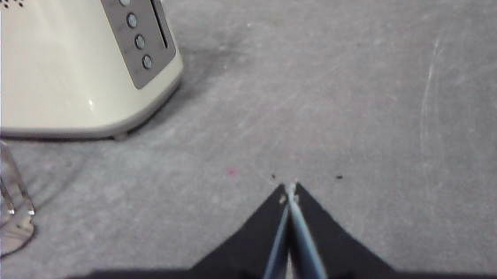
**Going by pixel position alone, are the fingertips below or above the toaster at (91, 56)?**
Below.

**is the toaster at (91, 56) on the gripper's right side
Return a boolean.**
False

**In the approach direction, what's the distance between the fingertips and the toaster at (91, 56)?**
Approximately 8.9 in.

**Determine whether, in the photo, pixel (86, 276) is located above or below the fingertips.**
Below.

